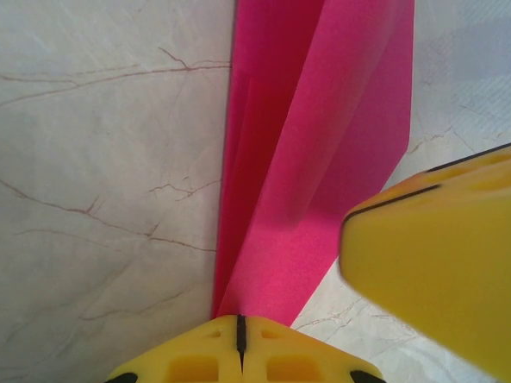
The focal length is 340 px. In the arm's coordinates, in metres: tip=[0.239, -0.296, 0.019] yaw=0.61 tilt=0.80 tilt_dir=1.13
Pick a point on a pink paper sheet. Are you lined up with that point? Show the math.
Pink paper sheet: pixel (319, 107)
Spot straight below the gripper: (232, 331)
Offset right in the picture ≈ 0.031 m
Offset up in the picture ≈ 0.065 m
Picture right, in the arm's axes = (cos(yaw), sin(yaw)) = (cos(0.61), sin(0.61)) = (0.820, 0.573)
Picture up, in the arm's axes = (-sin(yaw), cos(yaw)) = (-0.573, 0.820)
Move = offset right × picture right + offset up × picture up = 0.031 × (0.820, 0.573) + 0.065 × (-0.573, 0.820) = (-0.012, 0.071) m
Target = tip + move = (0.239, -0.296) + (-0.012, 0.071) = (0.227, -0.225) m
Length of the move = √((-0.012)² + 0.071²) = 0.072 m
Lined up (within 0.02 m)? 0.072 ≥ 0.02, so no
